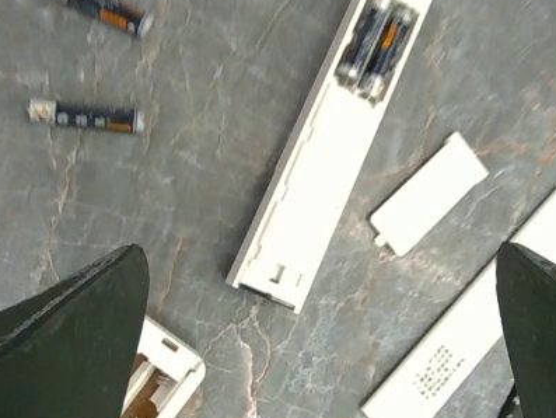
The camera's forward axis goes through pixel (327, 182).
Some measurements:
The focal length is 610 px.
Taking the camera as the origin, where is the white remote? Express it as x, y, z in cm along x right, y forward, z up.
[-0.6, 24.2, 0.3]

